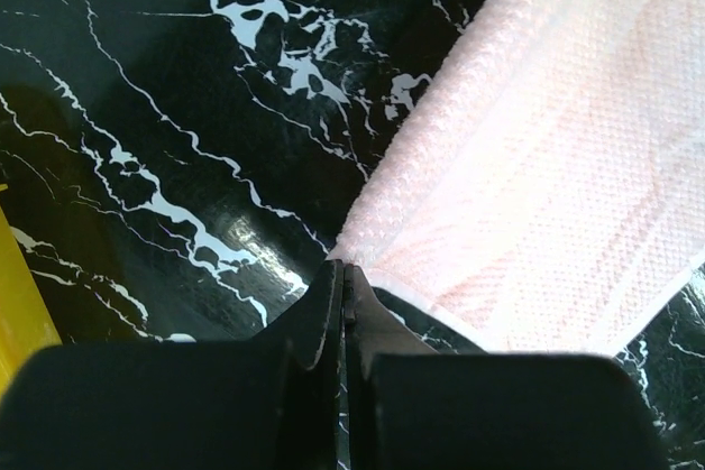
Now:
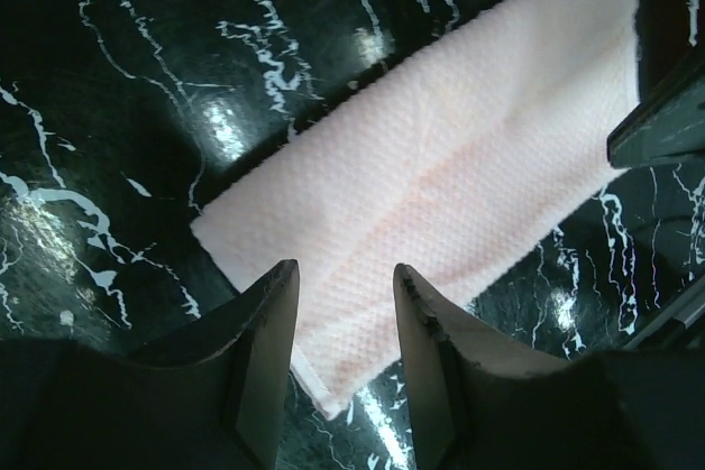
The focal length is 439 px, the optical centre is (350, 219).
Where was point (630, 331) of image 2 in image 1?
out of view
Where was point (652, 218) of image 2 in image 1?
out of view
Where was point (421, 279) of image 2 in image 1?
on the gripper
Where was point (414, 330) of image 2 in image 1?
on the gripper
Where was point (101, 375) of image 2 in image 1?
on the gripper
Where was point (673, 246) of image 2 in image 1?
out of view
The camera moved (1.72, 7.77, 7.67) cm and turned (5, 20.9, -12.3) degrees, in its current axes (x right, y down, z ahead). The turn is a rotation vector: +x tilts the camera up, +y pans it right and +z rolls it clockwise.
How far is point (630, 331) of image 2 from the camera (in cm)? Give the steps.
In image 1: out of view, so can't triangulate
Depth ≈ 36.7 cm
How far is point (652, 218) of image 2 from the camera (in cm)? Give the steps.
In image 1: out of view, so can't triangulate
Depth ≈ 33.9 cm
